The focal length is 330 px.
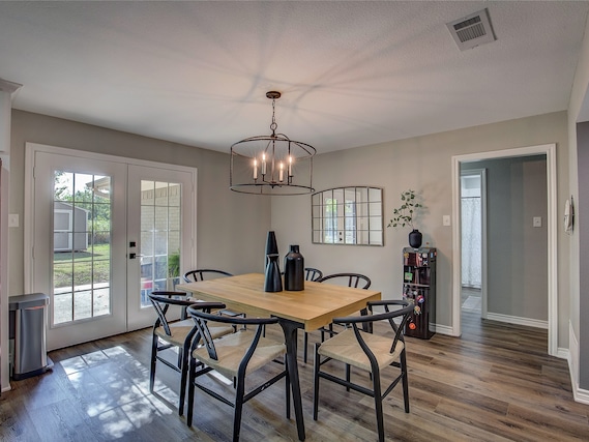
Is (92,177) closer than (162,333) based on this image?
No

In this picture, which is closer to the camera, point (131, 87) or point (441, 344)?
point (131, 87)

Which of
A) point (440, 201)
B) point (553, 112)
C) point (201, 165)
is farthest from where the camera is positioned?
point (201, 165)

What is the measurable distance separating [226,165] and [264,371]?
3072 mm

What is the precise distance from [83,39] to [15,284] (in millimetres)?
2415

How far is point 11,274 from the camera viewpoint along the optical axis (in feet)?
9.98

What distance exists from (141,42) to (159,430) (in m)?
2.37

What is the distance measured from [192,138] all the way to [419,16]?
120 inches

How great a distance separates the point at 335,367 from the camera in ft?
9.41

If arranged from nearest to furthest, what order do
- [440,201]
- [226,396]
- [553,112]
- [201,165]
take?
[226,396] < [553,112] < [440,201] < [201,165]

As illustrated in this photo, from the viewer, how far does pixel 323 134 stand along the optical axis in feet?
12.7

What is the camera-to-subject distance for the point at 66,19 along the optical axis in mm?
1744

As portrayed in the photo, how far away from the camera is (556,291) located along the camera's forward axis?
307cm

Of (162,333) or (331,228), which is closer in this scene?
(162,333)

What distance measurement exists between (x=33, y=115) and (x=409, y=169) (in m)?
4.05

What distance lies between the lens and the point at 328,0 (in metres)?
1.59

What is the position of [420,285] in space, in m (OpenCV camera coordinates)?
(1.41, 0.71, 3.61)

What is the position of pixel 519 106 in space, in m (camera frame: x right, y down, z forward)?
(2.06, -1.05, 2.95)

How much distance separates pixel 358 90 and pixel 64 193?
10.0 feet

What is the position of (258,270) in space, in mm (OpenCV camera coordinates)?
(-592, 814, 5351)

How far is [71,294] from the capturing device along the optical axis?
3391 mm

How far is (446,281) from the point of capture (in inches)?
147

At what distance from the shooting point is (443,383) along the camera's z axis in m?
2.58
